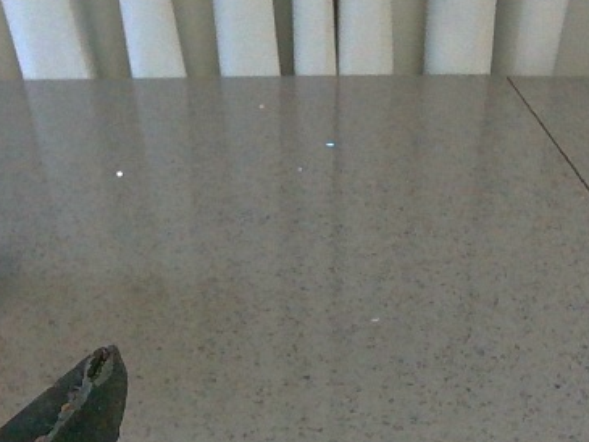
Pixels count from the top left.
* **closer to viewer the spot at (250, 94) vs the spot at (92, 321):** the spot at (92, 321)
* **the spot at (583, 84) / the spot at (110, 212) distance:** 0.506 metres
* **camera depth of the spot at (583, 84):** 0.674 metres
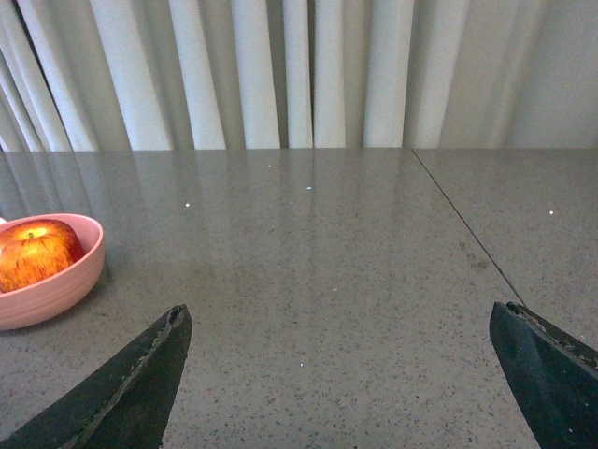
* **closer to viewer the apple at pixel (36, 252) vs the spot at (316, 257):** the apple at pixel (36, 252)
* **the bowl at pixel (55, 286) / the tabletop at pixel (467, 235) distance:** 0.423 metres
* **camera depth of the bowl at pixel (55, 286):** 0.297 metres
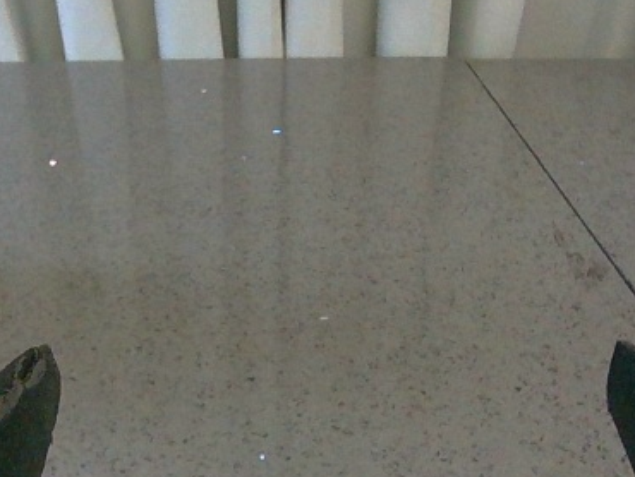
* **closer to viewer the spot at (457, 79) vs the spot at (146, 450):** the spot at (146, 450)
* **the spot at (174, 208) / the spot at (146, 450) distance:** 0.200 metres
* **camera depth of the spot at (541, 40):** 0.749 metres
